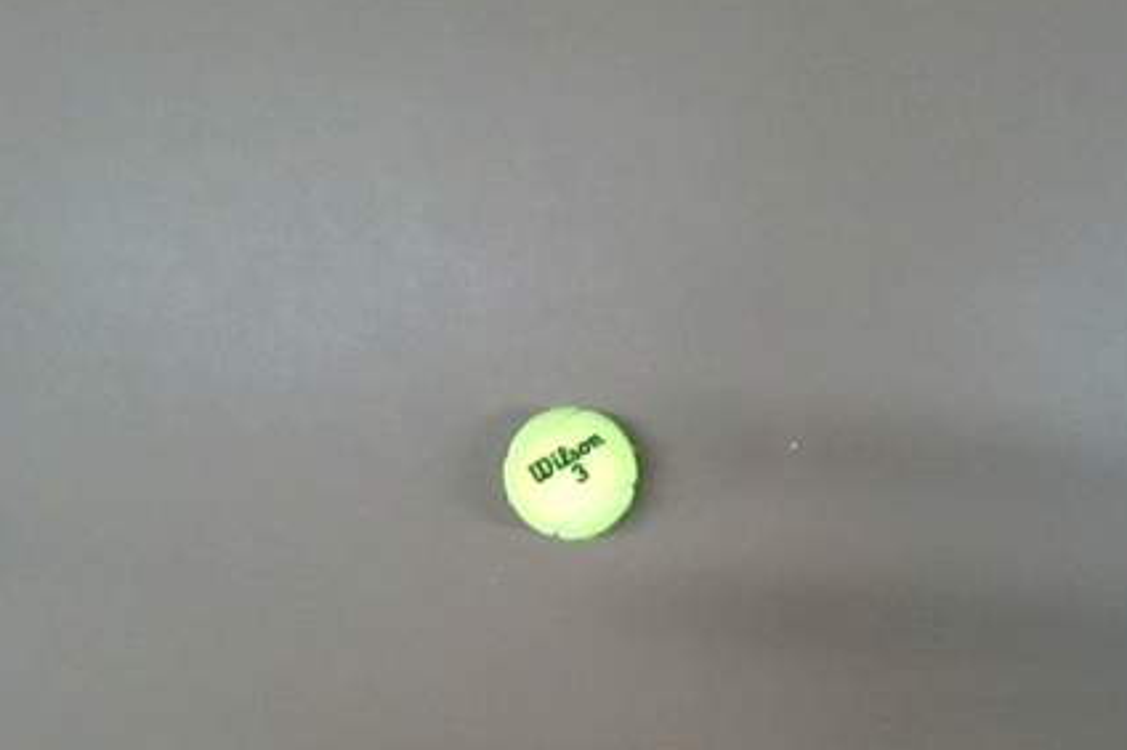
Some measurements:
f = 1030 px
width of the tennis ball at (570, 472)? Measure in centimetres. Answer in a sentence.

Edge to edge, the tennis ball at (570, 472) spans 6.7 centimetres.

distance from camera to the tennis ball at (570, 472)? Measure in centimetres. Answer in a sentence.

The z-distance from the camera to the tennis ball at (570, 472) is 51.3 centimetres.

